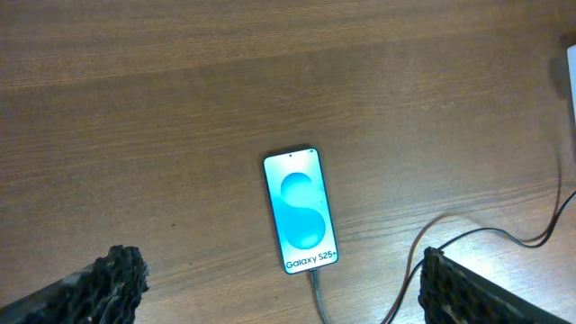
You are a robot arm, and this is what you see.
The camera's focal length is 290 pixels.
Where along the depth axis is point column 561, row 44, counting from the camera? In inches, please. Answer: Around 18.3 in.
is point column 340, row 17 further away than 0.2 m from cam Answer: Yes.
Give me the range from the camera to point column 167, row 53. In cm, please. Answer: Around 36.2 cm.
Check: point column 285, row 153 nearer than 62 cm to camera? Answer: Yes.
